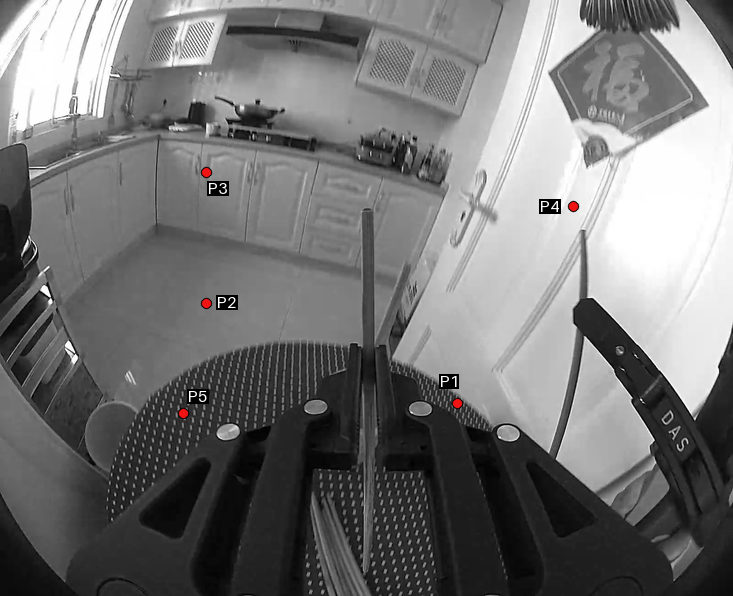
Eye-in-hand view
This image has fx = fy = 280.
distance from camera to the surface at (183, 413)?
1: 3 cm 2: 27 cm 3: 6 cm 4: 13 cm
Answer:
2
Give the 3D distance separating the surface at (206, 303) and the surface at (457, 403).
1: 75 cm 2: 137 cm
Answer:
2
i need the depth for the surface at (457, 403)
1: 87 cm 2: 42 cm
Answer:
2
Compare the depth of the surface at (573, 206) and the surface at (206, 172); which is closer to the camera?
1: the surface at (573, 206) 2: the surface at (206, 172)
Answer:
1
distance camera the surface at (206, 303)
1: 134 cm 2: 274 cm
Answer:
1
